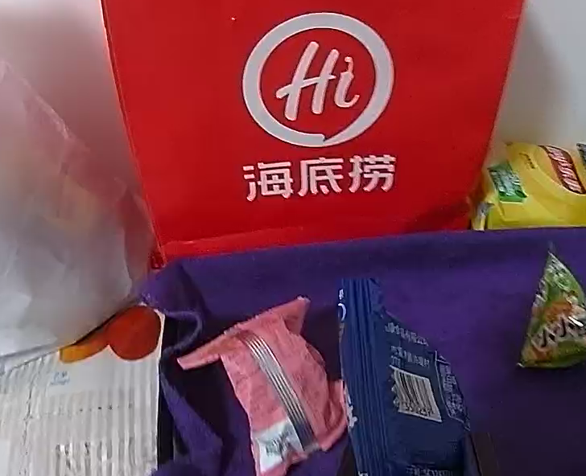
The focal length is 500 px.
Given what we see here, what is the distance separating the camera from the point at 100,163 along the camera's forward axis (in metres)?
0.338

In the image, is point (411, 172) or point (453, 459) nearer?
point (453, 459)

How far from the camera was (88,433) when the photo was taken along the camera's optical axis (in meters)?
0.281

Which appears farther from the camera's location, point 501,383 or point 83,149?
point 83,149

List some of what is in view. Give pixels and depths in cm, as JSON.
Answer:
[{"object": "green triangular packet", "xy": [563, 319], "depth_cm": 27.0}, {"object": "pink packet", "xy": [281, 391], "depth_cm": 24.1}, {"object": "red paper bag", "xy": [313, 78], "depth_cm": 27.0}, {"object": "dark blue snack packet", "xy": [402, 400], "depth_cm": 9.9}, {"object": "purple towel", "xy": [442, 279], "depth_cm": 34.7}]

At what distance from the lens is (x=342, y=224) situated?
33.8cm

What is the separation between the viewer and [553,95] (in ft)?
1.342

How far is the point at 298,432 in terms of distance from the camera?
0.787 feet

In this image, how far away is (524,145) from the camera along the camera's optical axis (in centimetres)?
41.2

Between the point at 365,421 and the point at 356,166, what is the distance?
235 mm

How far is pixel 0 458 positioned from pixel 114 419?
0.306 feet

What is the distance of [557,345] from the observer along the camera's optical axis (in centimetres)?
27.0

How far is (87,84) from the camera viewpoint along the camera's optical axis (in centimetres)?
34.6

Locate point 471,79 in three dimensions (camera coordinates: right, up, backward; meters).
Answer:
(0.100, 0.098, -0.271)

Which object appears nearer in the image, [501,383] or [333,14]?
[333,14]

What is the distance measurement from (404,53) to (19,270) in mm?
256

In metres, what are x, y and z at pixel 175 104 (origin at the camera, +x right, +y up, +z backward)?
(-0.069, 0.076, -0.272)

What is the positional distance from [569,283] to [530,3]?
0.798ft
